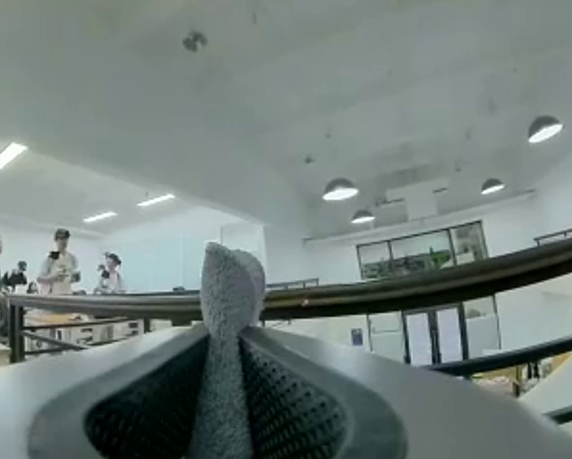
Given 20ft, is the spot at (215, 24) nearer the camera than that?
yes
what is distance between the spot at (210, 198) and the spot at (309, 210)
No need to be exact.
approximately 12ft
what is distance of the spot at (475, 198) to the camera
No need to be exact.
approximately 21ft
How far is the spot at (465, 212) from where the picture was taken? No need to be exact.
approximately 21ft
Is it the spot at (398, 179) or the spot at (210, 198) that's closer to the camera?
the spot at (210, 198)
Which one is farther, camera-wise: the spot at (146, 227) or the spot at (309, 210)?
the spot at (309, 210)
